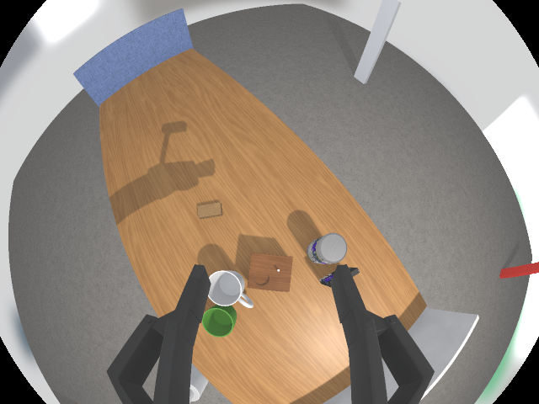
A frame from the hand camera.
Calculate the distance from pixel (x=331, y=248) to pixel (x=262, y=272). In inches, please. roughly 6.3 inches
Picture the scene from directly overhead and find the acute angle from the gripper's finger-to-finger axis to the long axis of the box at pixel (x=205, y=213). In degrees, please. roughly 10°
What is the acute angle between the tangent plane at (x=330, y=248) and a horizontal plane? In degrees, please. roughly 0°
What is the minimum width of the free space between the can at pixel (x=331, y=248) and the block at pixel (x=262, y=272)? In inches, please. roughly 1.9 inches
